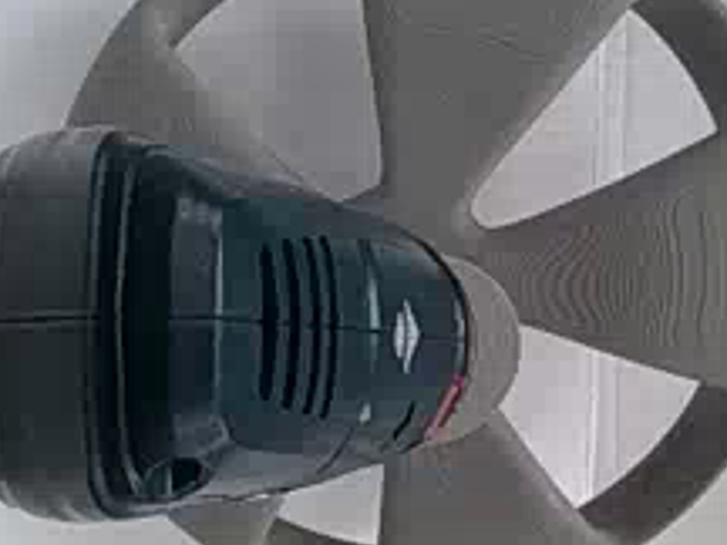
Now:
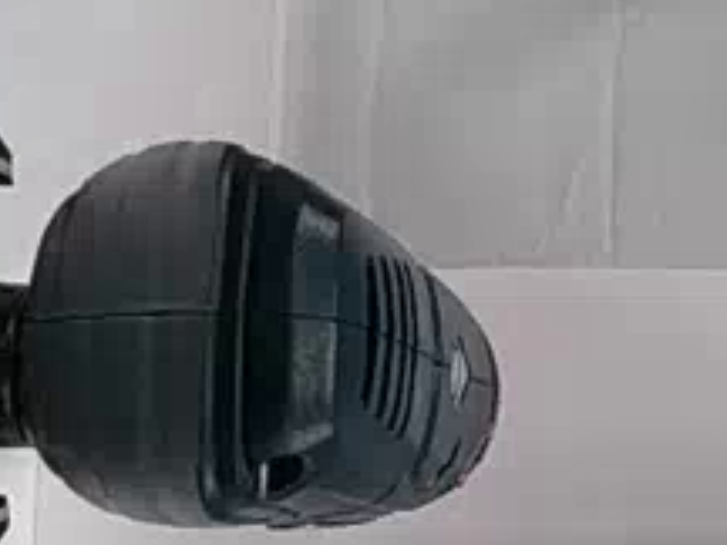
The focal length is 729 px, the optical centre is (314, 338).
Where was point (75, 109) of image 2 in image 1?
out of view
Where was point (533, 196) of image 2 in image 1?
out of view
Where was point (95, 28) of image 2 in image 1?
out of view
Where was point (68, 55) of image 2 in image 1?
out of view
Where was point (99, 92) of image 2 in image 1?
out of view
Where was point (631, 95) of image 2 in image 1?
out of view
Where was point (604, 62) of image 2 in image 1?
out of view
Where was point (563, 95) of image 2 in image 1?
out of view
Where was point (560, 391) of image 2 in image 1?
out of view
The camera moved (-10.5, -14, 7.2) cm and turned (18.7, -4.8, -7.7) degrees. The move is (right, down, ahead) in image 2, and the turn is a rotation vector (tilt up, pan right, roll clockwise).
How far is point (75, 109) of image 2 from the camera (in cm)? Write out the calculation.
In image 1: out of view, so can't triangulate
Estimated depth: about 84.0 cm
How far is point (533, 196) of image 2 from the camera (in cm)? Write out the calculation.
In image 1: out of view, so can't triangulate
Estimated depth: about 86.7 cm
